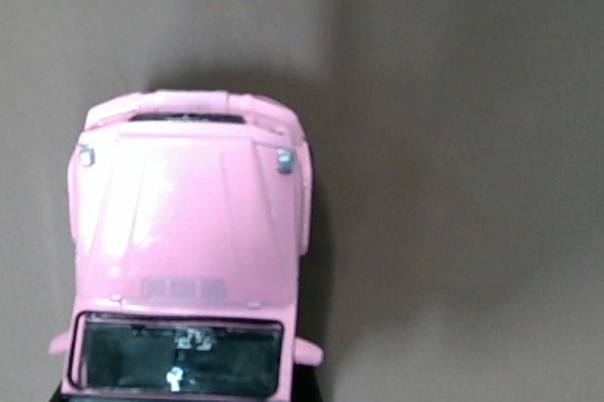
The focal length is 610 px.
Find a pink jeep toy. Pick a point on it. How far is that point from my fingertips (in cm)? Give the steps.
Where the fingertips would meet: pixel (195, 396), depth ≈ 16.4 cm
Pink jeep toy: pixel (188, 180), depth ≈ 12.8 cm
Forward = object depth − fingertip depth = 12.8 − 16.4 = -3.6 cm
Right of the fingertips ≈ 0.1 cm
Down from the fingertips ≈ -5.9 cm
Total distance = √(forward² + right² + down²) = √((-3.6)² + 0.1² + (-5.9)²) = 6.9 cm
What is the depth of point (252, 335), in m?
0.129
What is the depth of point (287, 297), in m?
0.130
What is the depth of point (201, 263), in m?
0.129
